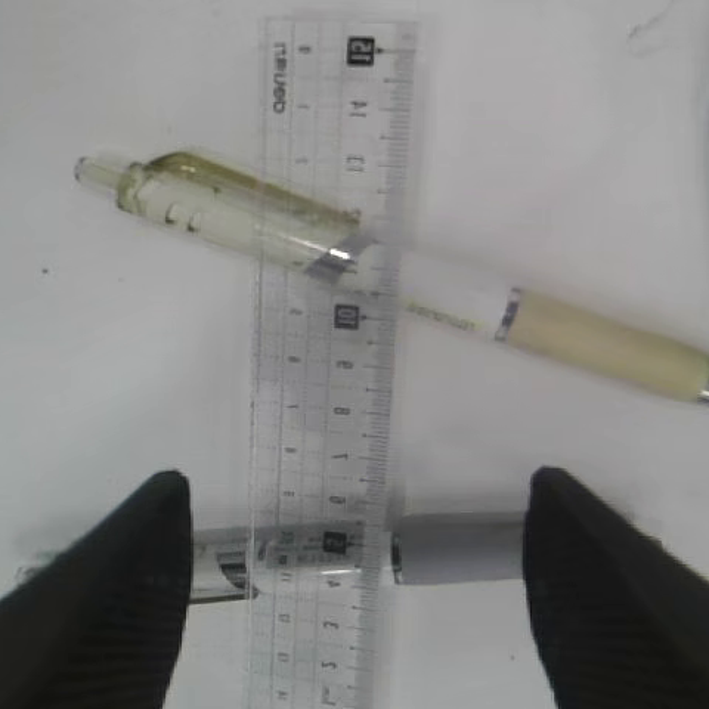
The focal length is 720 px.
Is 13 centimetres more than the distance from the fingertips to the ruler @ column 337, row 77? Yes or no?
Answer: yes
